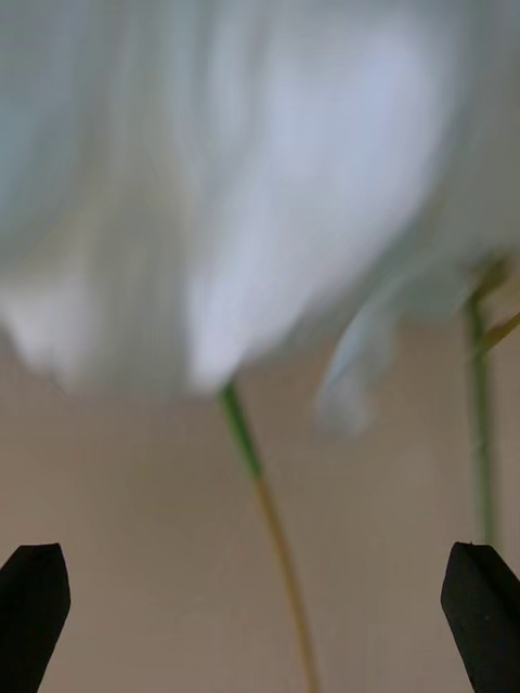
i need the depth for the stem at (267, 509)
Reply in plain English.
I'd estimate 0.182m.
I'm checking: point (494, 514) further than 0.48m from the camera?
No.
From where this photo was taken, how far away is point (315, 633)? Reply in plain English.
Estimated at 0.193m.
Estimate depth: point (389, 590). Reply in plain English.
Looks like 0.197m.
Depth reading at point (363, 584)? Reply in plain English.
I'd estimate 0.194m.
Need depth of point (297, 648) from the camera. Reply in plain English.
0.193m from the camera.
